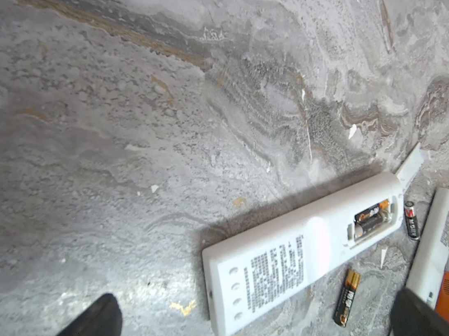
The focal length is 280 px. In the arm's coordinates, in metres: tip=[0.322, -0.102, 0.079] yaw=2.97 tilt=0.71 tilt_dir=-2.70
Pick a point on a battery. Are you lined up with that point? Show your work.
Battery: pixel (352, 276)
Where the gripper would land if lowered vertically: (179, 241)
Error right in the picture ≈ 0.151 m
Error up in the picture ≈ -0.064 m
Picture right, in the arm's axes = (cos(yaw), sin(yaw)) = (cos(2.97), sin(2.97)) = (-0.985, 0.171)
Picture up, in the arm's axes = (-sin(yaw), cos(yaw)) = (-0.171, -0.985)
Move = error right · picture right + error up · picture up = 0.151 · (-0.985, 0.171) + (-0.064) · (-0.171, -0.985) = (-0.138, 0.089) m
Target = tip + move = (0.322, -0.102) + (-0.138, 0.089) = (0.184, -0.013) m
Distance to move = √((-0.138)² + 0.089²) = 0.164 m
Lined up (within 0.02 m)? 0.164 ≥ 0.02, so no
